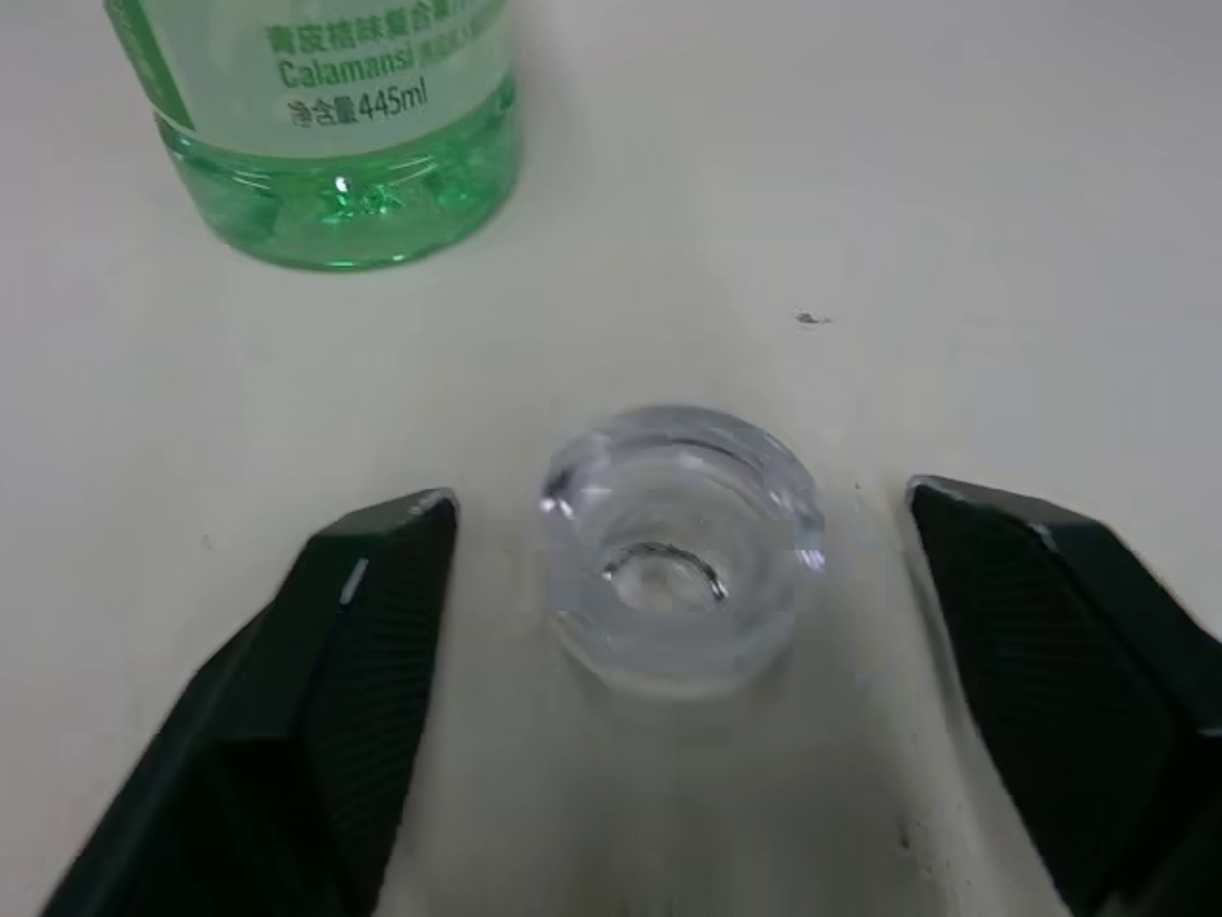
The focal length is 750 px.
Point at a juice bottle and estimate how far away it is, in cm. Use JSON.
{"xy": [335, 136], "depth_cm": 11.4}
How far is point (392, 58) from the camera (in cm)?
10.8
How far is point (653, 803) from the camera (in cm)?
8.7
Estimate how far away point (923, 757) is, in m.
0.089
